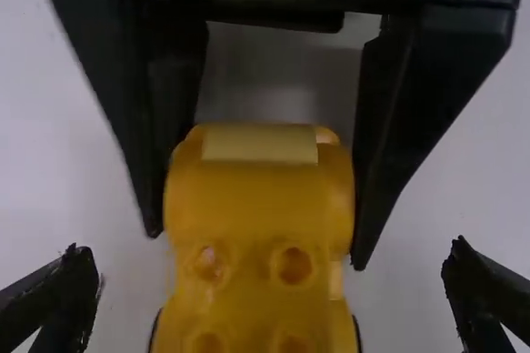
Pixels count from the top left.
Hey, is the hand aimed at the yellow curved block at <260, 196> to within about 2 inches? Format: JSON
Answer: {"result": true}
